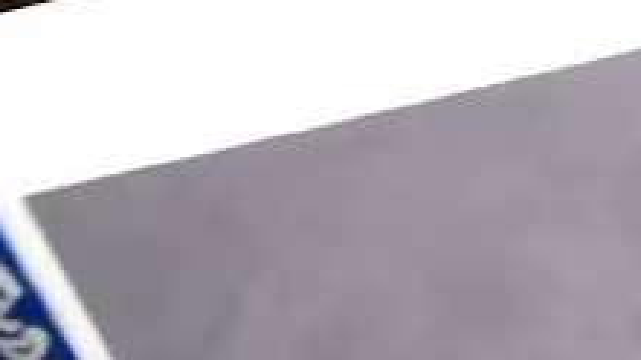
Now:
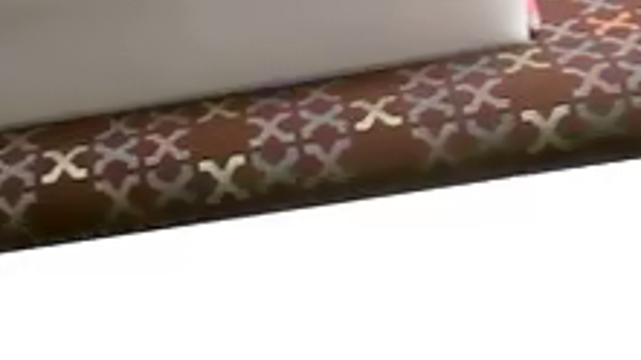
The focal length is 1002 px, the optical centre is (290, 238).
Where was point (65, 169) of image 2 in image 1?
out of view
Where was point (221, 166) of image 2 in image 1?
out of view
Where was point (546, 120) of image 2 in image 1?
out of view
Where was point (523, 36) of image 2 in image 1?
out of view
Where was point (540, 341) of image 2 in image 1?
[373, 56]
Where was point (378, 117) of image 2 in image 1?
out of view
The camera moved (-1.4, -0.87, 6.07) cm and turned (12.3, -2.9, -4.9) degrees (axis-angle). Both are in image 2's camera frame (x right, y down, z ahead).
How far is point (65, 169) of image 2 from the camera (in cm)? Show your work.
In image 1: out of view, so can't triangulate
Estimated depth ≈ 57.3 cm
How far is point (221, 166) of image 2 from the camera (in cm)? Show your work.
In image 1: out of view, so can't triangulate
Estimated depth ≈ 55.8 cm
